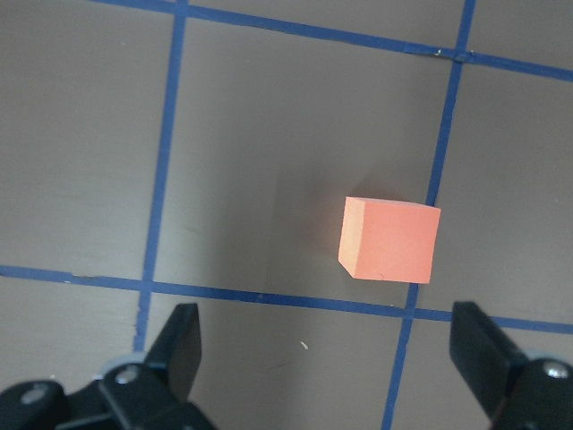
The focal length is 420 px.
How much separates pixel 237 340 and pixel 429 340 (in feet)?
0.60

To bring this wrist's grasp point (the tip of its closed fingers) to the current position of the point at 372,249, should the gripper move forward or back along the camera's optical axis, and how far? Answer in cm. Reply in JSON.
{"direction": "forward", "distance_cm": 16.6}

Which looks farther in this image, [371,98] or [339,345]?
[339,345]

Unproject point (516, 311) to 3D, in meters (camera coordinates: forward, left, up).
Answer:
(0.407, -0.216, -0.095)

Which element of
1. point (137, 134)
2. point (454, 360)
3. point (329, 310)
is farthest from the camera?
point (329, 310)

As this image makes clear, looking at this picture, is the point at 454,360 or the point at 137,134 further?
the point at 137,134

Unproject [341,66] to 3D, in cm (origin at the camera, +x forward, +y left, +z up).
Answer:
(36.5, -4.1, 12.8)

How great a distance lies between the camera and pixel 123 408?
0.09 metres

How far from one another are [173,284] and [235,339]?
0.08m

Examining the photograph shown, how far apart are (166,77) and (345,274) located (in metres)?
0.23

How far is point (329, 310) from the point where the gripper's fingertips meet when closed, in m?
0.24

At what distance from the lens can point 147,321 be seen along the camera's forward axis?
14.92 inches

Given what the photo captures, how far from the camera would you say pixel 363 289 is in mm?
392

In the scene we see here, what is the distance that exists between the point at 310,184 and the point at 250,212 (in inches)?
2.34

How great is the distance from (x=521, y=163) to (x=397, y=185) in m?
0.12

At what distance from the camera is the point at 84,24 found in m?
0.35

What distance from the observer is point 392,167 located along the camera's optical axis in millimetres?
379

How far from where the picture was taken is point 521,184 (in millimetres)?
391

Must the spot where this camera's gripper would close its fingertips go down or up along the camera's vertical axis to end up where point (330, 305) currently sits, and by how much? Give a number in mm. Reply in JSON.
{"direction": "down", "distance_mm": 47}

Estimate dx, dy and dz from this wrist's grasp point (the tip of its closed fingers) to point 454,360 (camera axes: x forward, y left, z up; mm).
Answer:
(-17, -43, -11)

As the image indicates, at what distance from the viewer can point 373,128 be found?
1.225 feet

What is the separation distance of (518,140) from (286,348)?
289 mm

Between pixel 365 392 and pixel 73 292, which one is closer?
pixel 73 292

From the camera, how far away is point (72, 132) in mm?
355

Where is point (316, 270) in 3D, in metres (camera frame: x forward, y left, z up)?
(0.386, -0.021, -0.053)

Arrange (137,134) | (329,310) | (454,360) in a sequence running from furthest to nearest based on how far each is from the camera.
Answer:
(329,310) → (137,134) → (454,360)

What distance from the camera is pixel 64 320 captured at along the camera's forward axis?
373 mm
